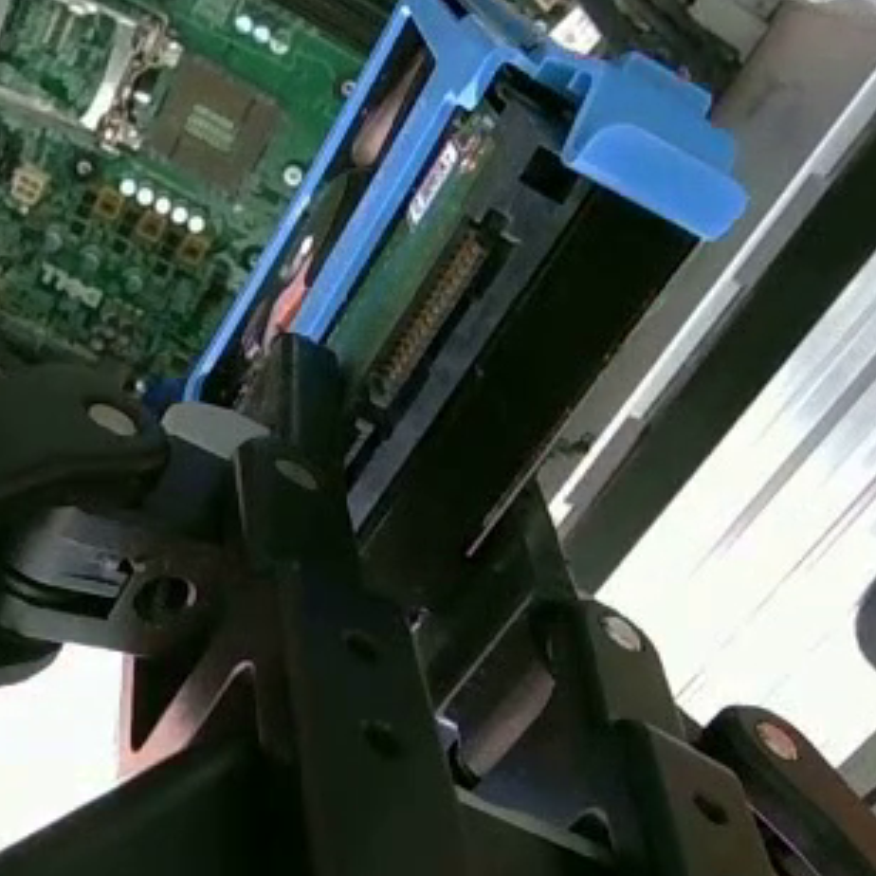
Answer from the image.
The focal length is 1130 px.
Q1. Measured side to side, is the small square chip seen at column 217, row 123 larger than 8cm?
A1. no

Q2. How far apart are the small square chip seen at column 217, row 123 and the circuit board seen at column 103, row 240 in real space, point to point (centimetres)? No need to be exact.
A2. 7cm

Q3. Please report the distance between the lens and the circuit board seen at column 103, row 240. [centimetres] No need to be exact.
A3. 45cm

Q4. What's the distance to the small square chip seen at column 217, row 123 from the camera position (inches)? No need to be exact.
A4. 17in

